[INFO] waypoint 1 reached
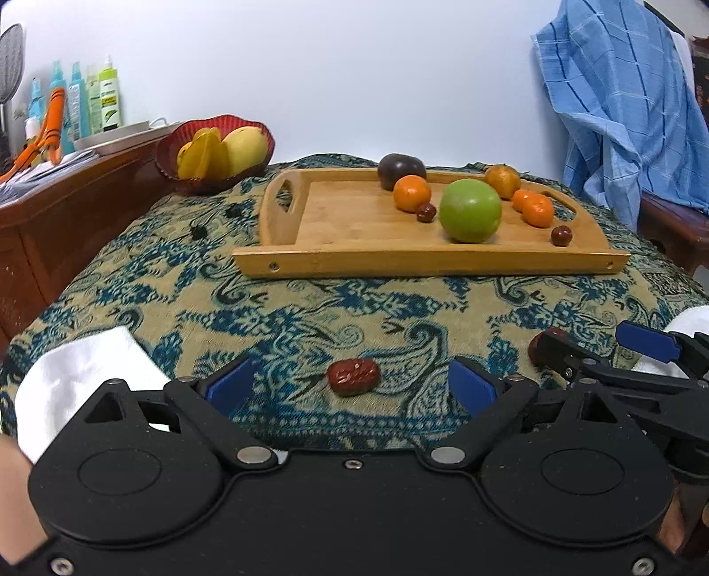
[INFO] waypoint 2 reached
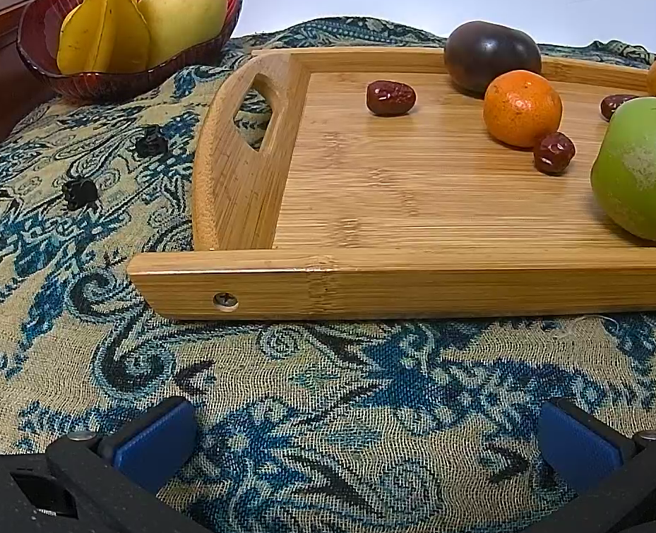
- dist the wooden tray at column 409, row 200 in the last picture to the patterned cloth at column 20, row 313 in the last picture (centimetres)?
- 17.3 centimetres
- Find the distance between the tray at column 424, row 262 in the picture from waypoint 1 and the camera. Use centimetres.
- 25.2 centimetres
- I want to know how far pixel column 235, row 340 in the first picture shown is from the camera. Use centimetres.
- 20.4 centimetres
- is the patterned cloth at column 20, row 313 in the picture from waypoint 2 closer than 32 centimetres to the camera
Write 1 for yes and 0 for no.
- 1
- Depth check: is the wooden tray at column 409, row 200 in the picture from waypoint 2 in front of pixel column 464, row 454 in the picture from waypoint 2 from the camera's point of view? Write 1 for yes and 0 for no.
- 0
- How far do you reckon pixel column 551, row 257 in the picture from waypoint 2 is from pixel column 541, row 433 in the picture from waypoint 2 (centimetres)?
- 6.1 centimetres
